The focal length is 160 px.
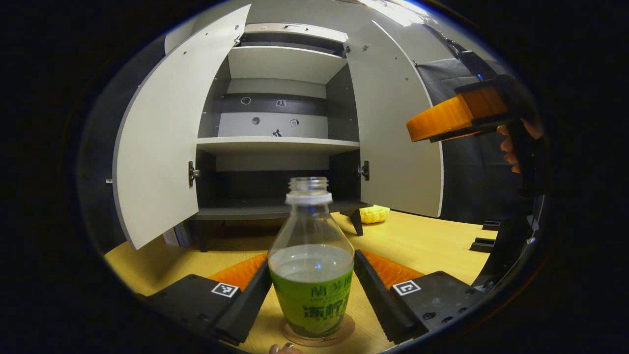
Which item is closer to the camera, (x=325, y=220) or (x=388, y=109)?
(x=325, y=220)

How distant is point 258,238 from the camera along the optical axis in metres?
0.466

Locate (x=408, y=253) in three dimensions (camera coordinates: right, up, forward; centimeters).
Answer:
(25.4, -22.8, 32.3)

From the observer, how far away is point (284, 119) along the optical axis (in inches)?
25.67

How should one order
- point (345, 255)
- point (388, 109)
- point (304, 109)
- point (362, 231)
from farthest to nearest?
point (304, 109)
point (362, 231)
point (388, 109)
point (345, 255)

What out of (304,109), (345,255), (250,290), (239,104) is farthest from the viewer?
(304,109)

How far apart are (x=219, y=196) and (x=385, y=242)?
0.648 metres

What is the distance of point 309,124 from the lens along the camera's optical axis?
0.694 metres

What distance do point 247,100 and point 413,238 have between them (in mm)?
906

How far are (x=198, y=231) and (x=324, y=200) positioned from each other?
428mm

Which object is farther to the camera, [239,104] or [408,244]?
[239,104]

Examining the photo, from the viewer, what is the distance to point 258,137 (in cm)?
36.1

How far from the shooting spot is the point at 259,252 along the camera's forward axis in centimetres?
37.3

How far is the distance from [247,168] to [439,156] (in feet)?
2.077

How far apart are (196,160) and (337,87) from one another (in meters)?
0.649

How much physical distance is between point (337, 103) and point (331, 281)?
0.708m

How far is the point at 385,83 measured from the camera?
0.322 meters

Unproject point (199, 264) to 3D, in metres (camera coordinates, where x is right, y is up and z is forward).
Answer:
(-0.287, -0.243, 0.261)

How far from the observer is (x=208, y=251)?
32.8cm

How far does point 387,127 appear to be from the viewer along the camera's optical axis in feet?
1.145

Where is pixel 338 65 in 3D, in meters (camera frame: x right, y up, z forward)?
(0.110, 0.577, 0.521)

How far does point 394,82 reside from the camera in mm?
288

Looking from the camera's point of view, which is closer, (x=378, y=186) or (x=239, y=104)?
(x=378, y=186)
